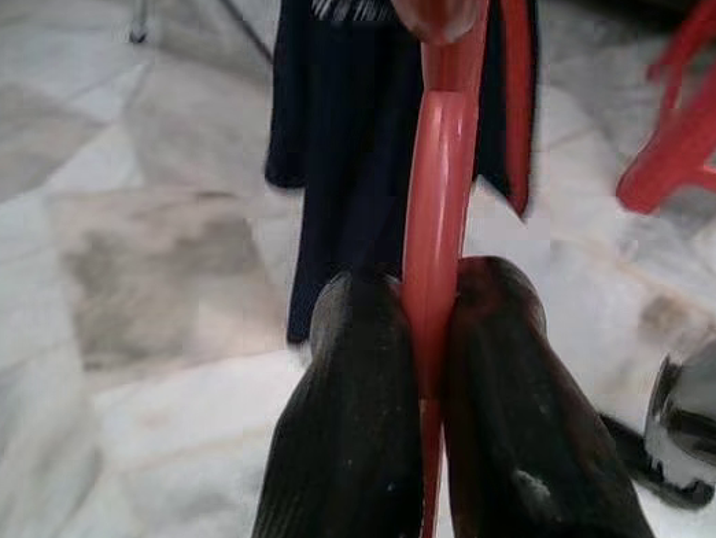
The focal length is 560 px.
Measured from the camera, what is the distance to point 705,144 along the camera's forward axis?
2.484ft

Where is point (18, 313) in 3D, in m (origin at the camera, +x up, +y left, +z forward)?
(-0.070, 0.535, 0.890)

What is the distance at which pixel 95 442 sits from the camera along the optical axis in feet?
2.627

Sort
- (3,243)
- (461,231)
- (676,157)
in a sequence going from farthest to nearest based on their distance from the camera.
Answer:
(3,243), (676,157), (461,231)

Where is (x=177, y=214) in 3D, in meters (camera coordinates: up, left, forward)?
(0.092, 0.302, 0.938)

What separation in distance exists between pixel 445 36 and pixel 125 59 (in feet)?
3.855

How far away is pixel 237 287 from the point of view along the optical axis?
0.879m

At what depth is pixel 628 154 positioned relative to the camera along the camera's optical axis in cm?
93.8

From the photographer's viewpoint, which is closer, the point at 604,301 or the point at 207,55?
the point at 604,301

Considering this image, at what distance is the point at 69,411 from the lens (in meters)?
0.824

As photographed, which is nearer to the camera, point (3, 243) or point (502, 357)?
point (502, 357)

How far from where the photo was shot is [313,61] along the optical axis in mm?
359

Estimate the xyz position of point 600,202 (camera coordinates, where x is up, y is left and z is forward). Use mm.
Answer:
(112, -405, 903)

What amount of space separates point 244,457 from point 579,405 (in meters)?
0.771

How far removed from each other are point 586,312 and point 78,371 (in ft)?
2.537

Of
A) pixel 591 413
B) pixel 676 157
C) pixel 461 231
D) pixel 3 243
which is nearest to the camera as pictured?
pixel 591 413

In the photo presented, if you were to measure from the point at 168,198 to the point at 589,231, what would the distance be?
2.316 feet

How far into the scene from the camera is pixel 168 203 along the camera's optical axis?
947mm

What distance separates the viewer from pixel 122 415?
0.813 m

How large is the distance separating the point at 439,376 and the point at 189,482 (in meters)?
0.771

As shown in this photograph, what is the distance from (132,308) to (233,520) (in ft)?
1.179

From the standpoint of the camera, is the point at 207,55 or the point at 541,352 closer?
the point at 541,352

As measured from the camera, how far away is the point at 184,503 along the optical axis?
752mm
